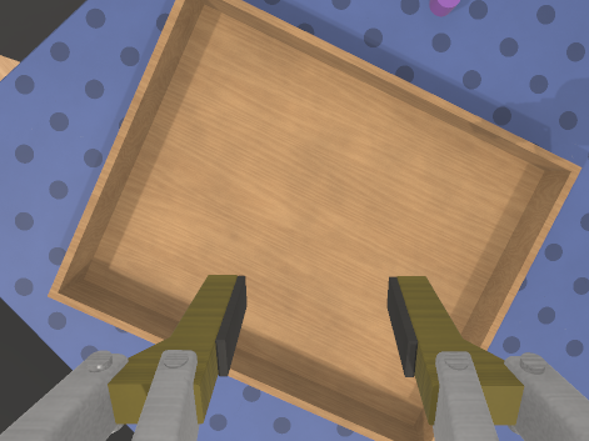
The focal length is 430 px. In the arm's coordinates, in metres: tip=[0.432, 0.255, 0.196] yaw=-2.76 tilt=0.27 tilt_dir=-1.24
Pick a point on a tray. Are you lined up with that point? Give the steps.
Tray: pixel (305, 209)
Spot straight below the gripper: (313, 210)
Gap right in the image ≈ -0.006 m
Gap up in the image ≈ 0.000 m
Image right, in the arm's axes = (cos(yaw), sin(yaw)) = (cos(-2.76), sin(-2.76)) = (-0.928, -0.372)
Image up, in the arm's axes = (-sin(yaw), cos(yaw)) = (0.372, -0.928)
Move = gap right × image right + gap up × image up = -0.006 × (-0.928, -0.372) + 0.000 × (0.372, -0.928) = (0.006, 0.002) m
Goal = tip + move = (0.432, 0.255) + (0.006, 0.002) = (0.438, 0.257) m
Distance to move = √(0.006² + 0.002²) = 0.006 m
Lined up (within 0.02 m)? 0.006 < 0.02, so yes
